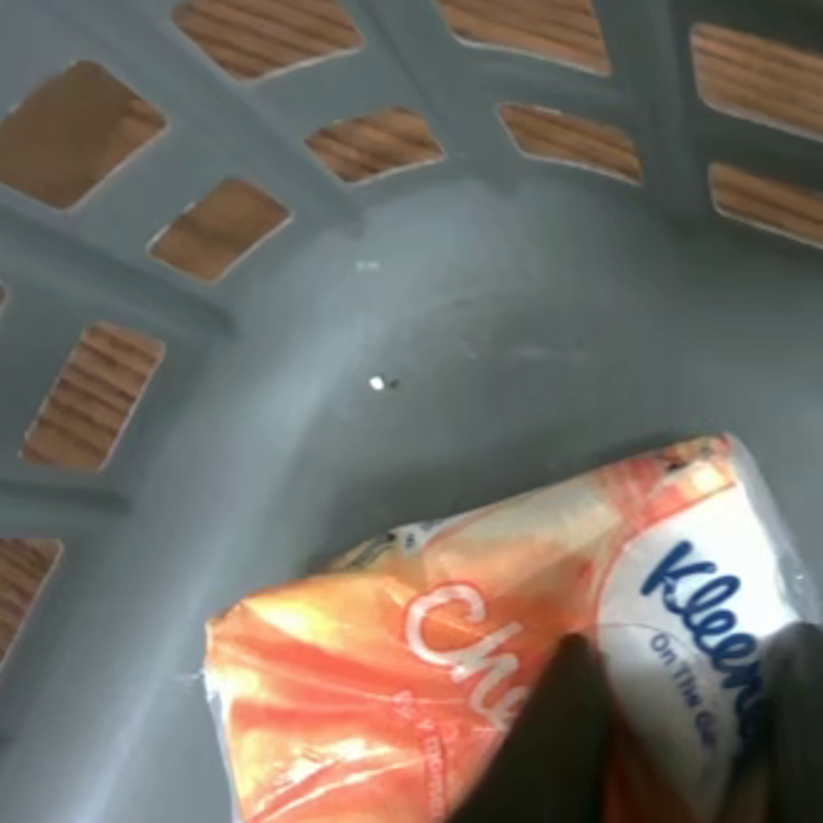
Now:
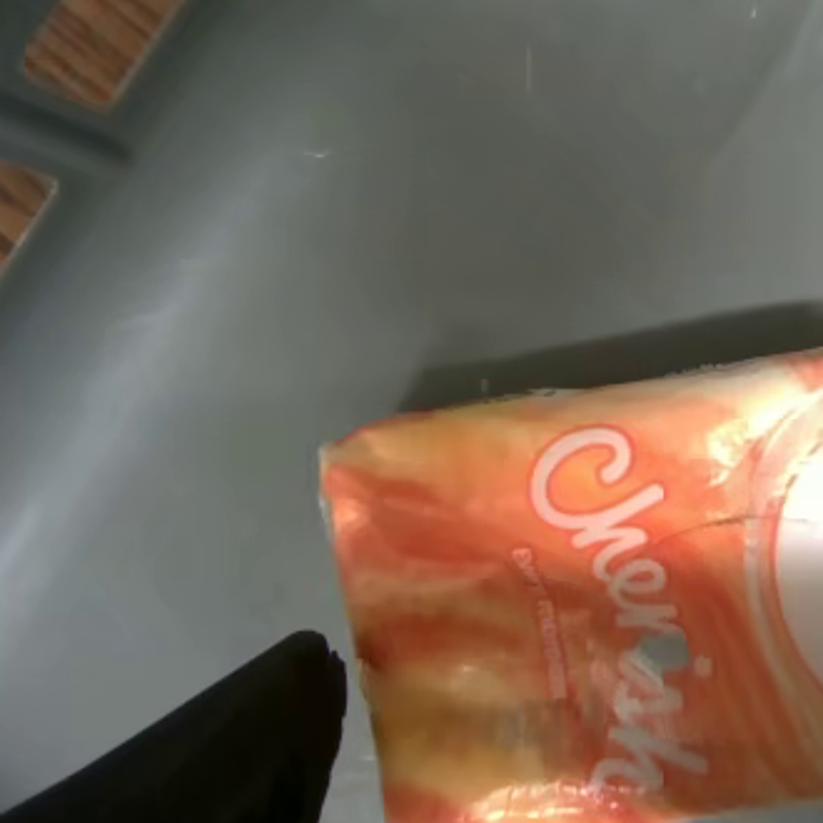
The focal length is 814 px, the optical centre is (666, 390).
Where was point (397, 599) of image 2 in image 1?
moved
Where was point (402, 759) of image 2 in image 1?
moved
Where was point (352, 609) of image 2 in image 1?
on the gripper
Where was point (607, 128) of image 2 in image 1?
hidden
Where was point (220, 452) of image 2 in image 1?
out of view
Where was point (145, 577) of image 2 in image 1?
out of view
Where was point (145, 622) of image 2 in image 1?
out of view
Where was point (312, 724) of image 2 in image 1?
on the gripper
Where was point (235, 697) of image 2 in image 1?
on the gripper
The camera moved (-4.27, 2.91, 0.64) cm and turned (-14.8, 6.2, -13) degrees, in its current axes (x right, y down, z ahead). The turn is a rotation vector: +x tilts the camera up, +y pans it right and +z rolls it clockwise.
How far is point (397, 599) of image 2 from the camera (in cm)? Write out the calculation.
In image 1: it moved, so can't triangulate
Estimated depth: about 8.9 cm
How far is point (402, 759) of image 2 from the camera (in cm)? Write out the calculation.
In image 1: it moved, so can't triangulate
Estimated depth: about 8.7 cm
